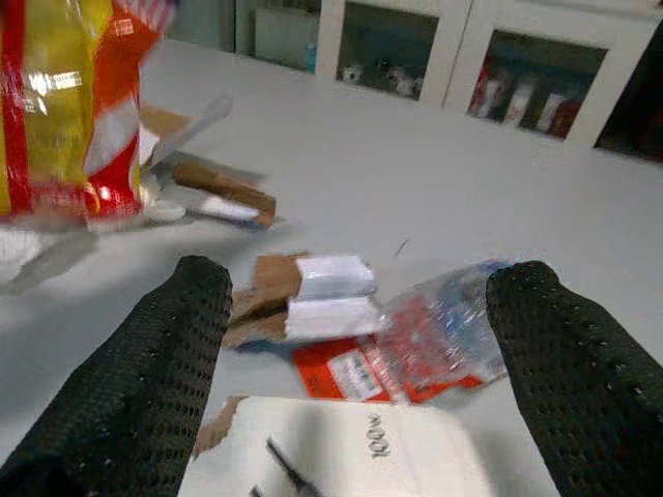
[request] What's the distance to the point at (452, 29) from the camera position?
[reply] That's 37.4 inches.
[request] Is the point at (30, 232) farther from the camera than the point at (441, 52), or is it the other way around?
[reply] The point at (441, 52) lies farther out.
[request] distance from camera to the point at (334, 20)?
[reply] Depth: 40.7 inches.
[request] Taking depth into account, what's the distance between the point at (30, 232) and the point at (588, 376)?
[reply] Around 10.4 inches.
[request] So how far away from us is the point at (99, 179) in this picture?
[reply] Looks like 9.2 inches.
[request] how far apart the point at (441, 52) and the point at (334, 20)
[reply] Around 10.9 inches.
